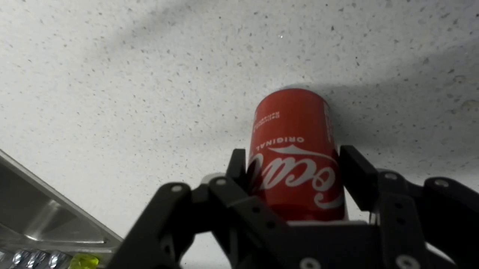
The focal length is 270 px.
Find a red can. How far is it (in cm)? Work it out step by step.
Location: (293, 123)
Edge pixels: (255, 164), (335, 150)
Size in the image = sqrt((335 - 255)^2 + (164 - 150)^2) = 81 px
Actual size: about 4.8 cm
Distance = focal length * actual size / size in the image = 270 * 4.8 / 81 = 16.0 cm
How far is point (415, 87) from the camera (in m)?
0.174
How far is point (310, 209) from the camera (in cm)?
12.6
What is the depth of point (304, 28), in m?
0.165
